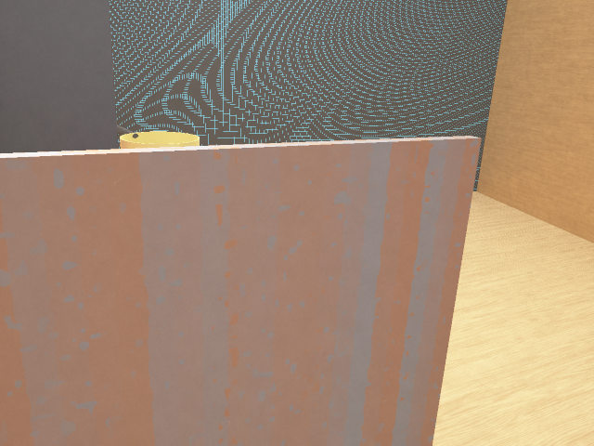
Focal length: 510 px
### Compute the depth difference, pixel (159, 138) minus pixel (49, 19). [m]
0.415

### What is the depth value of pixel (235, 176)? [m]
0.525

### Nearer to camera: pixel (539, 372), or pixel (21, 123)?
pixel (21, 123)

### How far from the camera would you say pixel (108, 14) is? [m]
1.011

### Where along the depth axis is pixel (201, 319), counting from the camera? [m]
0.559

